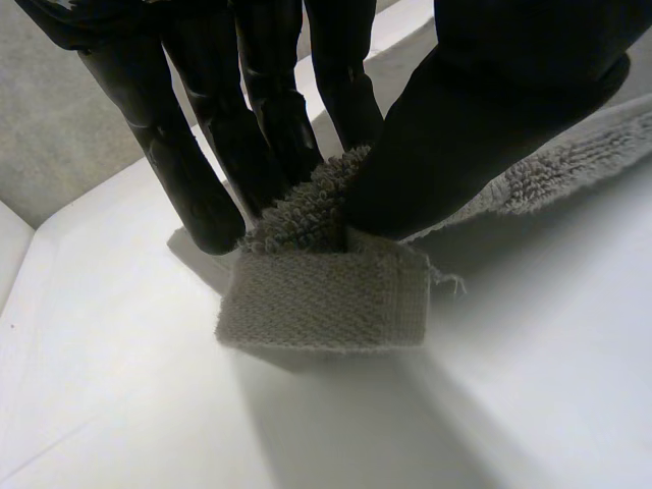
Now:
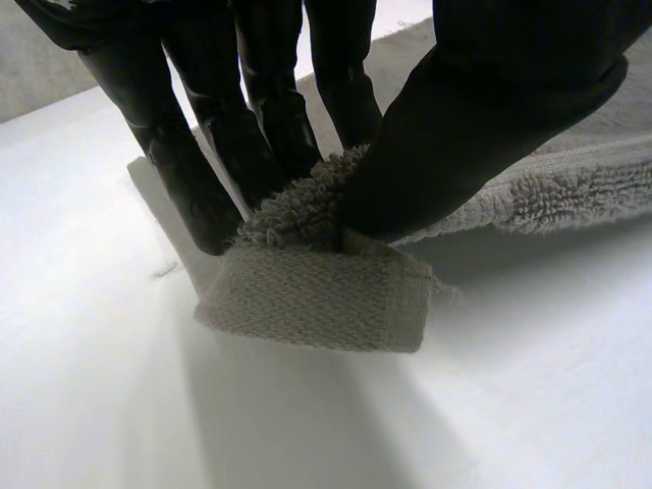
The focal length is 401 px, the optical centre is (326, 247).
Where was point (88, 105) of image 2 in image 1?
[135, 181]
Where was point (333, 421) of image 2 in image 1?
out of view
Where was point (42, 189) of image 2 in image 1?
[105, 271]
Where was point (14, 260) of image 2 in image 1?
[90, 350]
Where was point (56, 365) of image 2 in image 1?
[151, 469]
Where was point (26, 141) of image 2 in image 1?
[84, 223]
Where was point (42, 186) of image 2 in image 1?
[105, 268]
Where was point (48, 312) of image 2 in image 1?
[132, 406]
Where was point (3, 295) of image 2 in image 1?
[85, 391]
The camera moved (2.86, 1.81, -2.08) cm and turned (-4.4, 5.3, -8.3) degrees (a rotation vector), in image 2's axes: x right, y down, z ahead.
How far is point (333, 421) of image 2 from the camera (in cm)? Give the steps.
Same point in image 1: out of view, so can't triangulate
Estimated depth ≈ 17.7 cm
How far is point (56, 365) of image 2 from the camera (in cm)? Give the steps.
Same point in image 1: (151, 469)
Lens distortion: small
Without the rotation = (151, 469) rotated by (4.4, -5.3, 8.3) degrees = (83, 410)
Disparity in y = 410 - 365 = 45 px
Pixels from centre = 410 - 247 = 163 px
Depth = (focal length · move down - pixels from centre · move ahead) / disparity = (401 · 1.81 - 163 · (-2.08)) / 45 = (725.81 - (-339.04)) / 45 = 1064.85 / 45 = 23.7 cm
